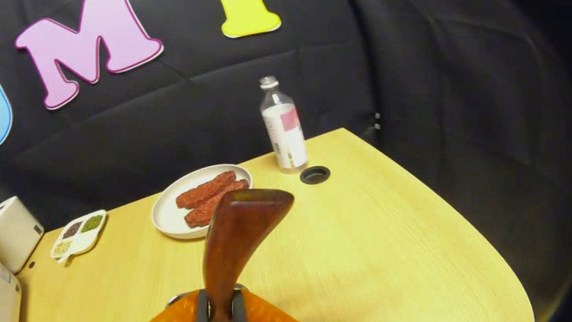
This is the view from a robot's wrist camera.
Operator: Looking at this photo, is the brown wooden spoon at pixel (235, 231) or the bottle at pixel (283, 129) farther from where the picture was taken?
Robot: The bottle
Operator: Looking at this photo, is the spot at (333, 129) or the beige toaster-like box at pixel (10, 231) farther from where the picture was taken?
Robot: The spot at (333, 129)
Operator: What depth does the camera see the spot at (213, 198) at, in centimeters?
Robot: ~43.2 centimeters
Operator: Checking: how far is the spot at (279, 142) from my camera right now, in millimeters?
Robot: ~433 millimeters
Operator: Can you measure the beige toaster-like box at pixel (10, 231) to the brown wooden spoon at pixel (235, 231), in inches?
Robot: ~28.0 inches
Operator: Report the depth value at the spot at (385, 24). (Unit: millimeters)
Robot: ~577 millimeters
